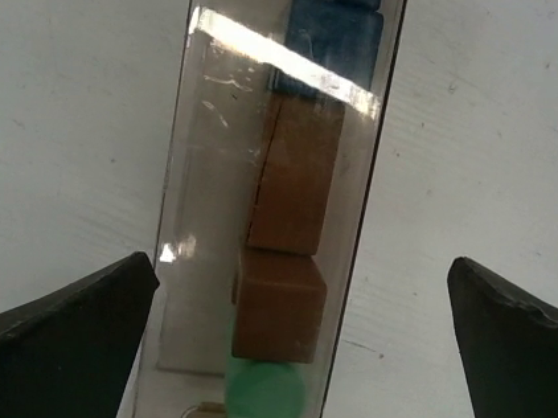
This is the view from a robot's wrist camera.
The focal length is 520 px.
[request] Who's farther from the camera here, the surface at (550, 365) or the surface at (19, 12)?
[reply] The surface at (19, 12) is deeper.
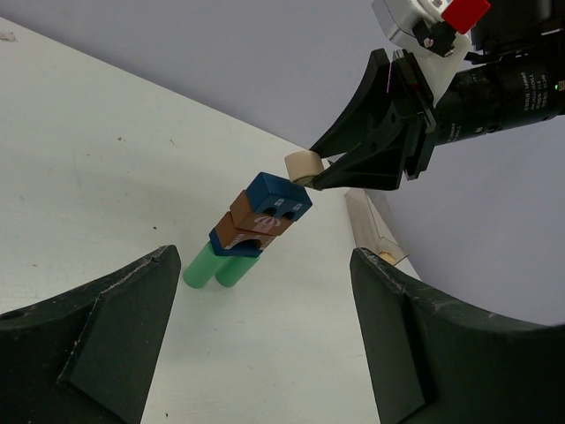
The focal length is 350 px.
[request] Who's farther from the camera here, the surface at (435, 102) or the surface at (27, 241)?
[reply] The surface at (27, 241) is deeper.
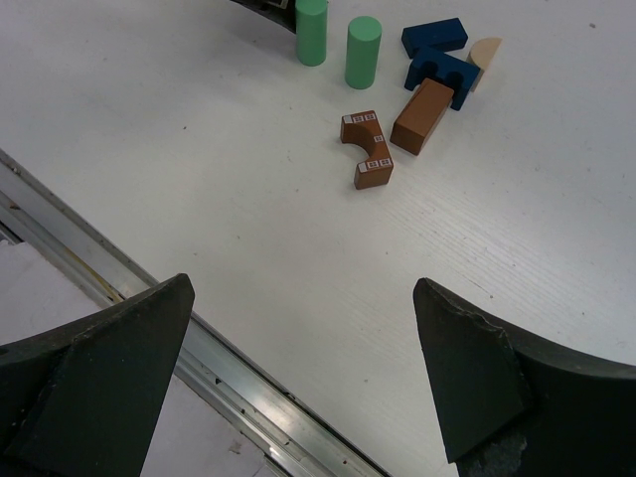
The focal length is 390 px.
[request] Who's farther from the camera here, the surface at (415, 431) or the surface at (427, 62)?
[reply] The surface at (427, 62) is deeper.
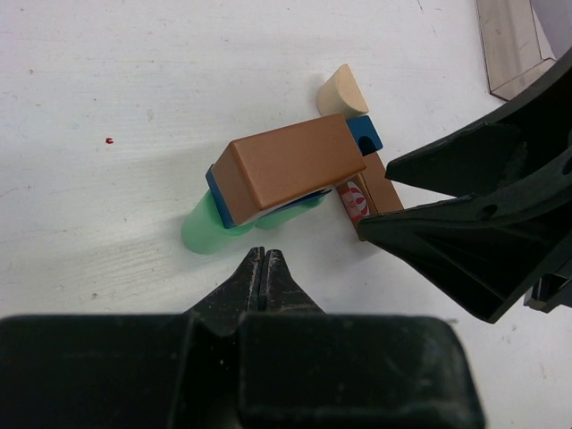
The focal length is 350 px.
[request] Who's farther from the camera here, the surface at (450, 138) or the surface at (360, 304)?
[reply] The surface at (360, 304) is deeper.
